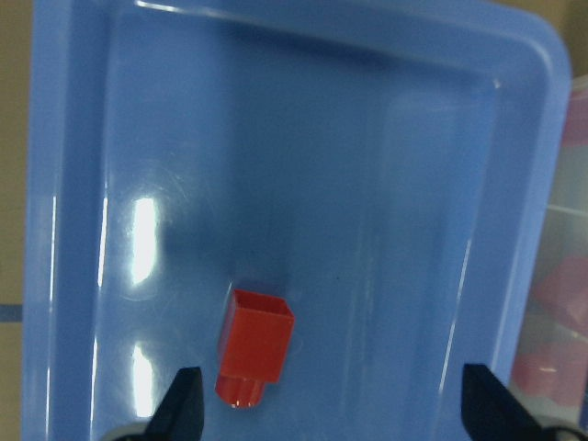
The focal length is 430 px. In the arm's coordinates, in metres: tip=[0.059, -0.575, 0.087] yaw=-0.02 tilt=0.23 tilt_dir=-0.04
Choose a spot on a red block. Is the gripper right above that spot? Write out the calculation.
Red block: at (258, 326)
Where the gripper would land: (295, 323)
Error right in the picture ≈ -0.019 m
Error up in the picture ≈ 0.001 m
Picture right, in the arm's axes = (cos(yaw), sin(yaw)) = (cos(-0.02), sin(-0.02)) = (1.000, -0.020)
Picture up, in the arm's axes = (-sin(yaw), cos(yaw)) = (0.020, 1.000)
Move = error right × picture right + error up × picture up = -0.019 × (1.000, -0.020) + 0.001 × (0.020, 1.000) = (-0.019, 0.001) m
Target = tip + move = (0.059, -0.575) + (-0.019, 0.001) = (0.040, -0.574) m
Distance to move = √((-0.019)² + 0.001²) = 0.019 m
Lined up (within 0.02 m)? 0.019 < 0.02, so yes
